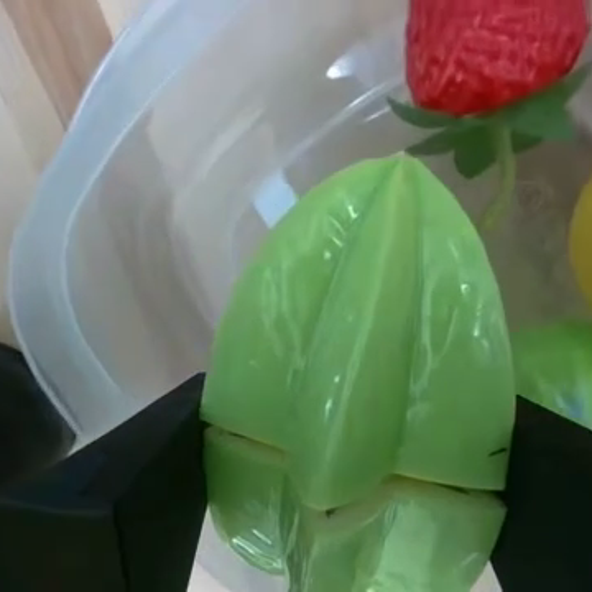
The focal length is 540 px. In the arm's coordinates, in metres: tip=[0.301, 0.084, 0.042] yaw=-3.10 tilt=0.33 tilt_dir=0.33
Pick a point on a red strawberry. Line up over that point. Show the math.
Red strawberry: pixel (494, 48)
Spot straight below the gripper: (327, 394)
Error right in the image ≈ 0.023 m
Error up in the image ≈ 0.064 m
Image right, in the arm's axes = (cos(yaw), sin(yaw)) = (cos(-3.10), sin(-3.10)) = (-0.999, -0.042)
Image up, in the arm's axes = (-sin(yaw), cos(yaw)) = (0.042, -0.999)
Move = error right × image right + error up × image up = 0.023 × (-0.999, -0.042) + 0.064 × (0.042, -0.999) = (-0.020, -0.065) m
New position = tip + move = (0.301, 0.084) + (-0.020, -0.065) = (0.281, 0.019) m
Distance to move = √((-0.020)² + (-0.065)²) = 0.068 m
Lined up before moving (within 0.02 m)? 0.068 ≥ 0.02, so no
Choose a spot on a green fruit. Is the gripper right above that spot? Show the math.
Green fruit: pixel (359, 408)
Spot straight below the gripper: (327, 394)
Error right in the image ≈ 0.011 m
Error up in the image ≈ 0.019 m, ignoring height (the point only appears below the landing spot because of the viewpoint)
Image right, in the arm's axes = (cos(yaw), sin(yaw)) = (cos(-3.10), sin(-3.10)) = (-0.999, -0.042)
Image up, in the arm's axes = (-sin(yaw), cos(yaw)) = (0.042, -0.999)
Move = error right × image right + error up × image up = 0.011 × (-0.999, -0.042) + 0.019 × (0.042, -0.999) = (-0.010, -0.019) m
New position = tip + move = (0.301, 0.084) + (-0.010, -0.019) = (0.291, 0.065) m
Distance to move = √((-0.010)² + (-0.019)²) = 0.021 m
Lined up (within 0.02 m)? 0.021 ≥ 0.02, so no
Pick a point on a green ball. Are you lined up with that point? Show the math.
Green ball: pixel (581, 375)
Spot straight below the gripper: (327, 394)
Error right in the image ≈ 0.048 m
Error up in the image ≈ 0.006 m
Image right, in the arm's axes = (cos(yaw), sin(yaw)) = (cos(-3.10), sin(-3.10)) = (-0.999, -0.042)
Image up, in the arm's axes = (-sin(yaw), cos(yaw)) = (0.042, -0.999)
Move = error right × image right + error up × image up = 0.048 × (-0.999, -0.042) + 0.006 × (0.042, -0.999) = (-0.048, -0.008) m
New position = tip + move = (0.301, 0.084) + (-0.048, -0.008) = (0.253, 0.076) m
Distance to move = √((-0.048)² + (-0.008)²) = 0.049 m
Lined up (within 0.02 m)? 0.049 ≥ 0.02, so no
